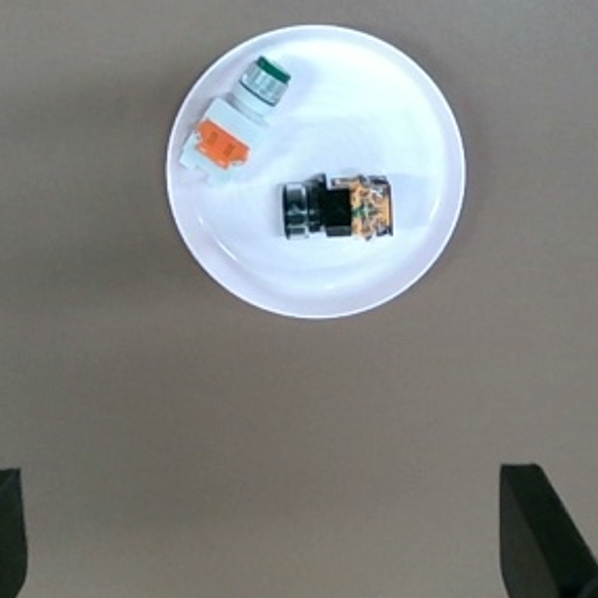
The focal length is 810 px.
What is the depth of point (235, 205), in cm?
52.5
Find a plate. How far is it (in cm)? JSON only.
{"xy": [362, 109], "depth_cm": 50.9}
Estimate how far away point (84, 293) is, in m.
0.54
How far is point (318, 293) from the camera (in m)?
0.53
